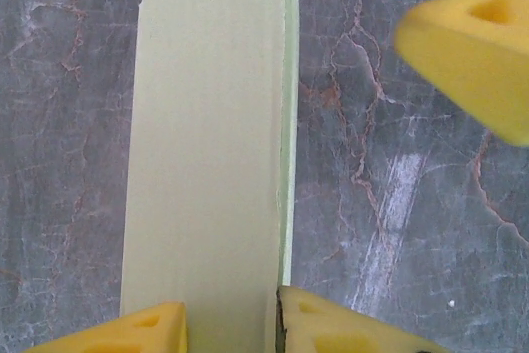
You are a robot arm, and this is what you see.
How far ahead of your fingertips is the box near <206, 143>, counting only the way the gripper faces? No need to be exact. 2 centimetres.
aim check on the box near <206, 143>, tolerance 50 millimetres Yes.
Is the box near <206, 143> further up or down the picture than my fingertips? Up.
